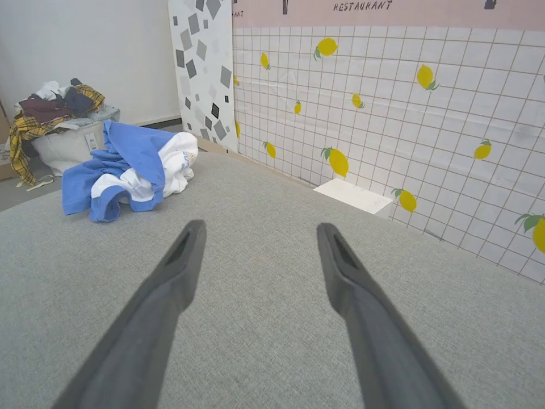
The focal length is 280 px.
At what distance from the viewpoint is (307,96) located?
3.344 ft

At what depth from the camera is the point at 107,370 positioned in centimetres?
5.8

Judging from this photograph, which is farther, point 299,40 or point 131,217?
point 299,40

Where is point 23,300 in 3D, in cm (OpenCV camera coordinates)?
(-27.4, 10.7, 28.3)

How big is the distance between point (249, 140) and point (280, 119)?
0.753 ft

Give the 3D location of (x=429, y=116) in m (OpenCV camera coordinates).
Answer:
(0.422, -0.236, 0.778)

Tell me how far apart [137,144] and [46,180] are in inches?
50.99

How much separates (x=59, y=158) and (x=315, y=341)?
1575mm

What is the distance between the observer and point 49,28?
137.2 centimetres

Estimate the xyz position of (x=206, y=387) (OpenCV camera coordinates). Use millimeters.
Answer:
(-51, 142, 213)

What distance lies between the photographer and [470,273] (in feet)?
1.107

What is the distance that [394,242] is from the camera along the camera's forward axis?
379mm

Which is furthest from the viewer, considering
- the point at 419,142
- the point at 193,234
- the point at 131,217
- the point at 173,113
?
the point at 173,113

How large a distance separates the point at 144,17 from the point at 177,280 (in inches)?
83.82

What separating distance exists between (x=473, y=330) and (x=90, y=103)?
1.579m

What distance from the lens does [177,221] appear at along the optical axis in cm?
39.6

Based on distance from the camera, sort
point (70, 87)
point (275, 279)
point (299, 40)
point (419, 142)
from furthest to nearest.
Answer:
point (70, 87) > point (299, 40) > point (419, 142) > point (275, 279)

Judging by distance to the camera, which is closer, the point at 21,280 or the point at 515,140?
the point at 21,280

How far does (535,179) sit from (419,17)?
47.6cm

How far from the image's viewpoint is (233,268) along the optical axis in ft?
1.042

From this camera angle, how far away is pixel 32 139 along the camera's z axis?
1228 mm

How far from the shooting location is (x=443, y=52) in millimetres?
706

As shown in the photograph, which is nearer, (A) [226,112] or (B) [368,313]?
(B) [368,313]
